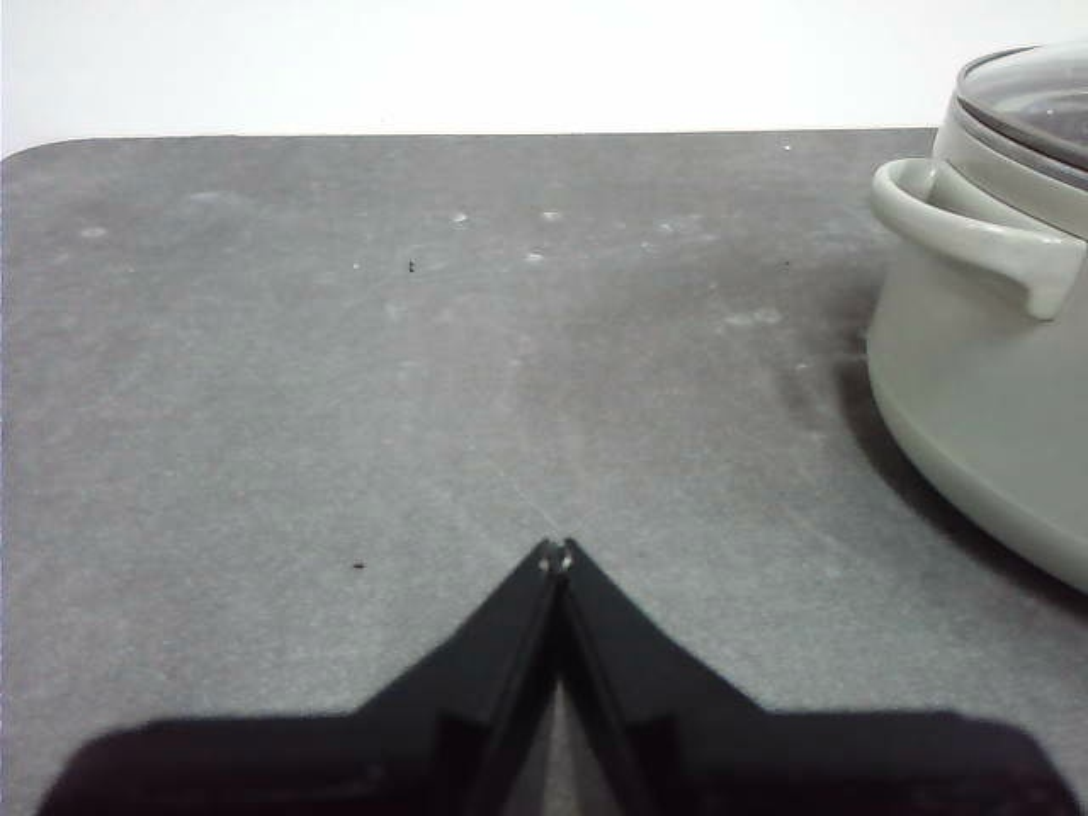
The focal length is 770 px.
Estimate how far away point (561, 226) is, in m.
0.53
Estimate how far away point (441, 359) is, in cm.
38.5
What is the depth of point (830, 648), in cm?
24.7
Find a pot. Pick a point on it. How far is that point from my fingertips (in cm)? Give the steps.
Where the fingertips would meet: at (556, 564), depth ≈ 13.3 cm
Pot: at (980, 322), depth ≈ 24.7 cm
Ahead = object depth − fingertip depth = 24.7 − 13.3 = 11.4 cm
Right of the fingertips ≈ 13.5 cm
Down from the fingertips ≈ -5.5 cm
Straight-line distance = √(ahead² + right² + down²) = √(11.4² + 13.5² + (-5.5)²) = 18.5 cm
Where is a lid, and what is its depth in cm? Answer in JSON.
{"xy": [1029, 92], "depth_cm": 32.0}
